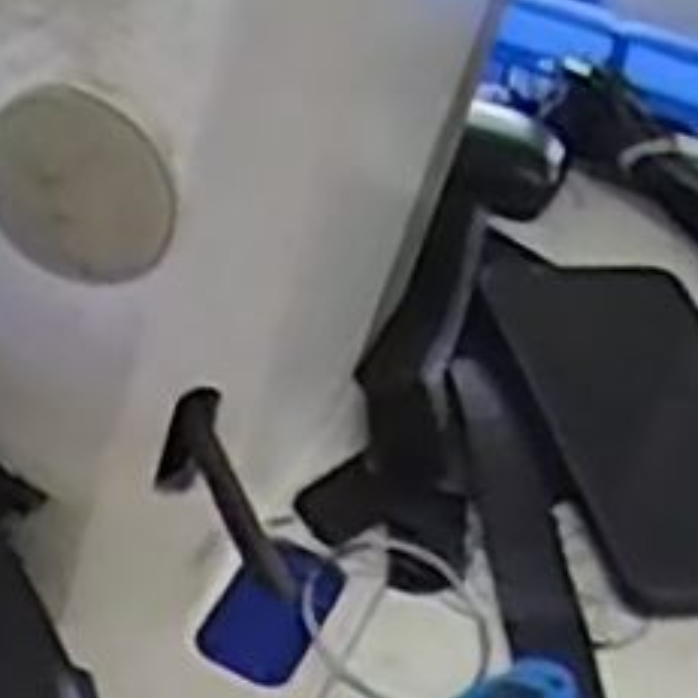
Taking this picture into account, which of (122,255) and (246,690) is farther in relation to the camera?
(246,690)

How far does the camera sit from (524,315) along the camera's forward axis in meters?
0.625

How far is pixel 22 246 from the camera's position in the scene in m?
0.390

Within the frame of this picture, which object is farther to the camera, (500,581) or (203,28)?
(500,581)

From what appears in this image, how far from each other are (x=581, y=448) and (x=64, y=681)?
21.7 cm

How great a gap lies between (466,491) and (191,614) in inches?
4.09

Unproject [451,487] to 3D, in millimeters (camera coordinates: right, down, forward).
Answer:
(31, 42, 536)

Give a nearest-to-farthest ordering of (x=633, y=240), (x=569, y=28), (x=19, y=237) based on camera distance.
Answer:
1. (x=19, y=237)
2. (x=633, y=240)
3. (x=569, y=28)

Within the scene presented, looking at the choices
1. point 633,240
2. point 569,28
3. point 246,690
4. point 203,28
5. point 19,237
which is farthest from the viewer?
point 569,28

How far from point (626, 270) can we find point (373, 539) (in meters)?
0.195

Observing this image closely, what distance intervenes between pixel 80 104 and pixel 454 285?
0.914 ft

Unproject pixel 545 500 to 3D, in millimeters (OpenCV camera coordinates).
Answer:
(60, 46, 543)

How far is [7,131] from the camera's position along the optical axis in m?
0.374

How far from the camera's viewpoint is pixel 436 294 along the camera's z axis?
0.620 meters

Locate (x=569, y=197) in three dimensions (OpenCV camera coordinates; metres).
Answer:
(0.089, -0.061, 0.709)

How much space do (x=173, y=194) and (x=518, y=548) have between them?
0.198 meters

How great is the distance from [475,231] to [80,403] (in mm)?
268

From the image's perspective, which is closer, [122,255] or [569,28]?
[122,255]

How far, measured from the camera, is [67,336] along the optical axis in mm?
403

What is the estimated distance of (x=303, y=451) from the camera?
20.91 inches

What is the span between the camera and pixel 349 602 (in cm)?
49.7

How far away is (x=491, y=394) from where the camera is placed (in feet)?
1.878

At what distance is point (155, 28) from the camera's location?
0.352 m
